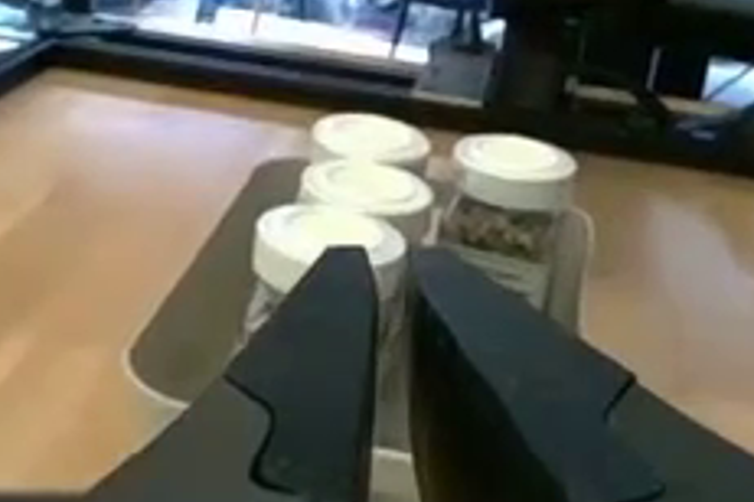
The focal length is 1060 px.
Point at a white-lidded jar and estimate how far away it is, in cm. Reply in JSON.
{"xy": [367, 187], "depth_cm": 35.4}
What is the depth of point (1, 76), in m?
0.749
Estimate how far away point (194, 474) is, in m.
0.061
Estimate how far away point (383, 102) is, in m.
0.764
